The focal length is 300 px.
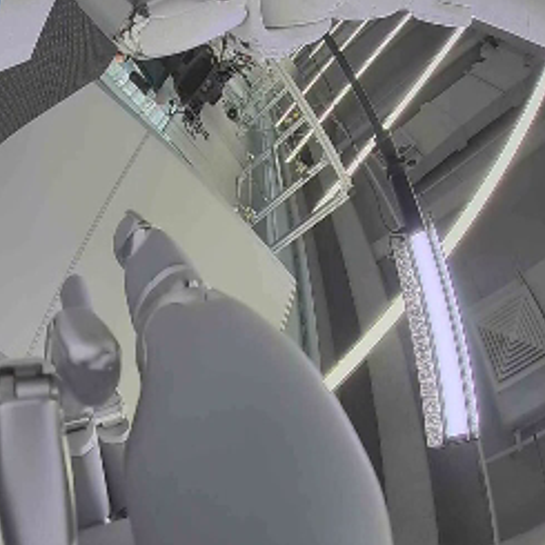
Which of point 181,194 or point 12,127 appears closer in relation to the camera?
point 12,127

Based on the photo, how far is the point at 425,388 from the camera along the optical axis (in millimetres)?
583

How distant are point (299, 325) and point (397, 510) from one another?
4.598ft

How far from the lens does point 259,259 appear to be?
136.8 centimetres

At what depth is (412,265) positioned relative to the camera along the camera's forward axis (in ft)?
2.216

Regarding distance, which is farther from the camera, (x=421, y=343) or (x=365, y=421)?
(x=365, y=421)

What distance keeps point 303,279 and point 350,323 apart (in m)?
0.519

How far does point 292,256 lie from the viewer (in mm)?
2973

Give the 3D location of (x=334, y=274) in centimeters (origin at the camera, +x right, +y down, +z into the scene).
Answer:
(59.9, 0.8, 294.2)

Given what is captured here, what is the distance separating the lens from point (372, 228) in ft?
9.514

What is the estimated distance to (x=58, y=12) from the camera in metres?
0.237

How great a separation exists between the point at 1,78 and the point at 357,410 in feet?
8.440

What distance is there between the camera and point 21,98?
0.906ft

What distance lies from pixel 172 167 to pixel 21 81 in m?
0.843

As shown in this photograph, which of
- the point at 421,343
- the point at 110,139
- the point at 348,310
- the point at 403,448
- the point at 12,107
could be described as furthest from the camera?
the point at 348,310

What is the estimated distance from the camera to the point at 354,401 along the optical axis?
2386 millimetres

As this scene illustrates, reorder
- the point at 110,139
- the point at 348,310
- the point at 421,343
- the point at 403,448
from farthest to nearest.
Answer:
1. the point at 348,310
2. the point at 403,448
3. the point at 110,139
4. the point at 421,343

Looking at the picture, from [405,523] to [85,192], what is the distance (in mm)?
2430

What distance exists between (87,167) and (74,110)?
0.589ft

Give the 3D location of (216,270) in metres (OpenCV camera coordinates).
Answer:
(-0.220, -0.008, 1.193)

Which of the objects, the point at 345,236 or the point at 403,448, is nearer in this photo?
the point at 403,448

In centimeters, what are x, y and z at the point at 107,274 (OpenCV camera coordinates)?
(-50.7, -0.6, 83.8)

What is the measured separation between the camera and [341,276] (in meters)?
2.893
